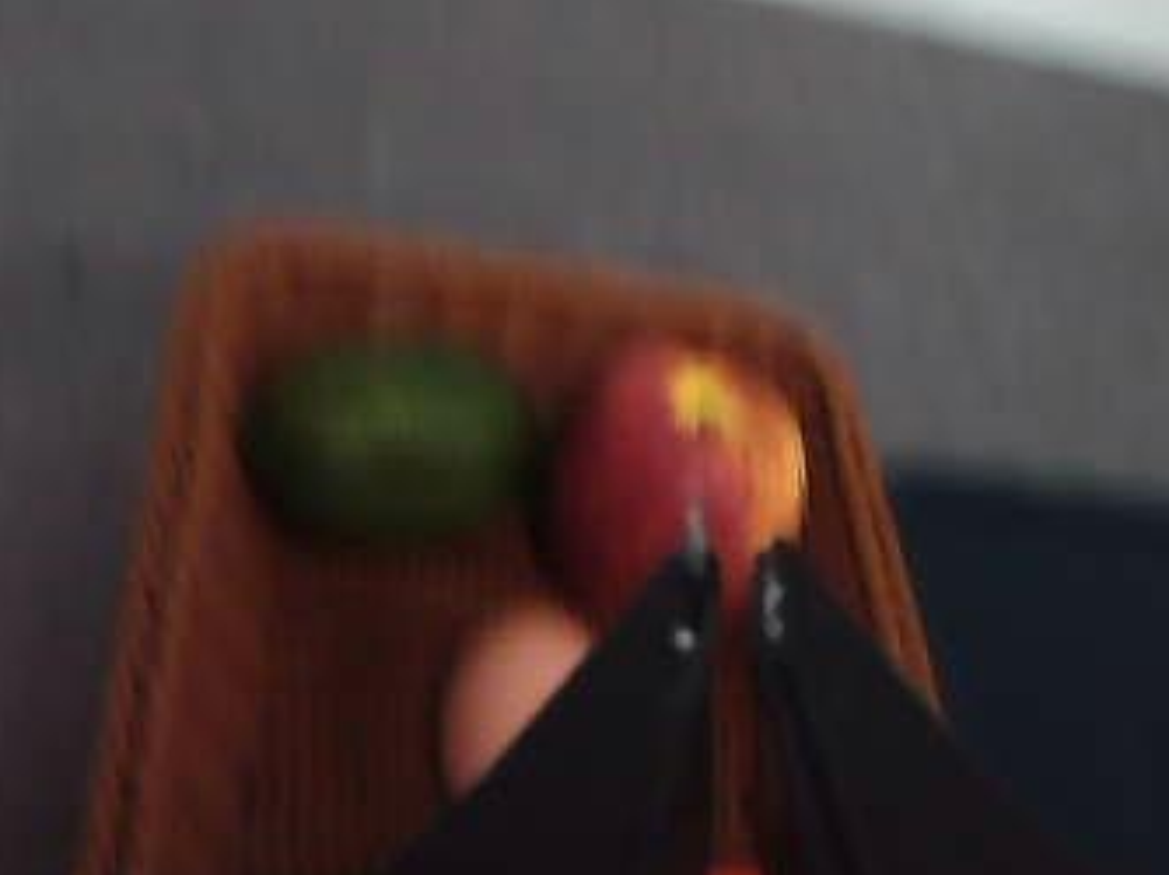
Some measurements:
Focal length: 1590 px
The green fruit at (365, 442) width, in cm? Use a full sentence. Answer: The green fruit at (365, 442) has a width of 5.1 cm.
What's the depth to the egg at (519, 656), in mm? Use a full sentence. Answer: The egg at (519, 656) lies at roughly 396 mm from the camera.
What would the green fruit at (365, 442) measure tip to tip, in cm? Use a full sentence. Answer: The estimate for the length of the green fruit at (365, 442) is 7.8 cm.
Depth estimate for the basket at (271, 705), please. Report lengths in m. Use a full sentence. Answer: The range from the camera to the basket at (271, 705) is 0.404 m.
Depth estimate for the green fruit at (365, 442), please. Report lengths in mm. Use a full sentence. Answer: Relative to the camera, the green fruit at (365, 442) sits at a depth of 413 mm.
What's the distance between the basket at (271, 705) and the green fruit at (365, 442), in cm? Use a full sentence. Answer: The green fruit at (365, 442) lies at a distance from the basket at (271, 705) of about 6.9 cm.
